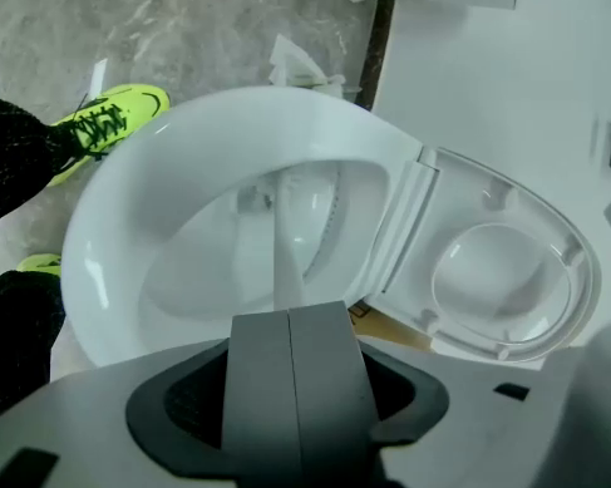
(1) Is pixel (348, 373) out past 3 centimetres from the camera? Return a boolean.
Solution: True
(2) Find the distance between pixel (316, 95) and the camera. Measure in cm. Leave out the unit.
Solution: 11
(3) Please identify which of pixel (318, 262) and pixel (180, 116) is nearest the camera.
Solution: pixel (180, 116)
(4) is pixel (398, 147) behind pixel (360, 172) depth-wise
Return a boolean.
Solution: False
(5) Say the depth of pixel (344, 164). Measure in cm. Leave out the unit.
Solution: 33
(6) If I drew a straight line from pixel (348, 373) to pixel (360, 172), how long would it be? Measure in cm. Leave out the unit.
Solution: 31
